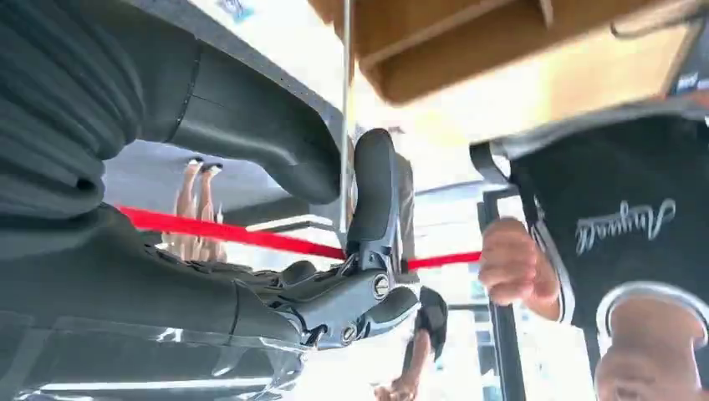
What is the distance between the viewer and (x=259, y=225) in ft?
11.173

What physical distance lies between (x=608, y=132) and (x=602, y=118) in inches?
1.30

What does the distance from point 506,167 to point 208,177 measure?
7.044 feet

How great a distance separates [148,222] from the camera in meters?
0.829

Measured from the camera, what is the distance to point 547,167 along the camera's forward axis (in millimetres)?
805

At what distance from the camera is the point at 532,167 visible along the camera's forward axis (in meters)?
0.830

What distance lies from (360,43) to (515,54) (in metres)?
0.094

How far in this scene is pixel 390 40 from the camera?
23.1 centimetres

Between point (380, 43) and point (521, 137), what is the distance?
68.1 cm

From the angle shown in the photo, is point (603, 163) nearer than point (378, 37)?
No

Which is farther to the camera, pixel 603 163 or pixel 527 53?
pixel 603 163

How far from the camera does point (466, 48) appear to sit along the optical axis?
21.6 cm

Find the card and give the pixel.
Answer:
(346, 92)

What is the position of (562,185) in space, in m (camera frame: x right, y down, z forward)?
(0.446, -0.037, 0.775)

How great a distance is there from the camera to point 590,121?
758 millimetres

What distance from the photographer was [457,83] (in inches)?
9.11

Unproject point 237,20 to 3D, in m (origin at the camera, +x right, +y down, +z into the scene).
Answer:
(-0.099, -0.153, 0.300)
